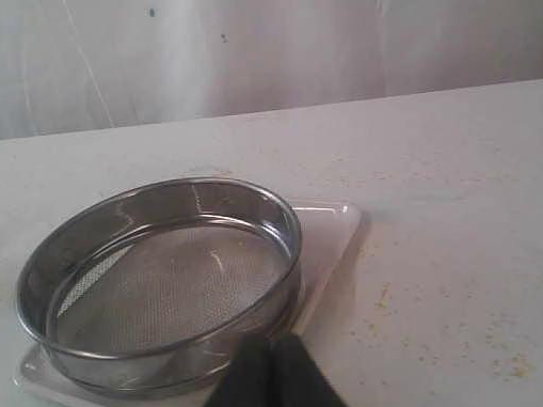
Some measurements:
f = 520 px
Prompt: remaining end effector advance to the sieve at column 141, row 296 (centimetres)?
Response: 28.0

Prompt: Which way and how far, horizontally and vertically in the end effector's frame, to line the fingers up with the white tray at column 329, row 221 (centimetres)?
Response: right by 6.2; down by 7.9

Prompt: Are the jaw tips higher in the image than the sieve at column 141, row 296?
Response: no

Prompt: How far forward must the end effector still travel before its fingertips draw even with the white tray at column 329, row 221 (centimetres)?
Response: 34.0

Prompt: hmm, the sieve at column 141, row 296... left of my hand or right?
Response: left

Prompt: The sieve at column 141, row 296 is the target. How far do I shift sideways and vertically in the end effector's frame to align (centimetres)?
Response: left by 9.6; down by 12.1

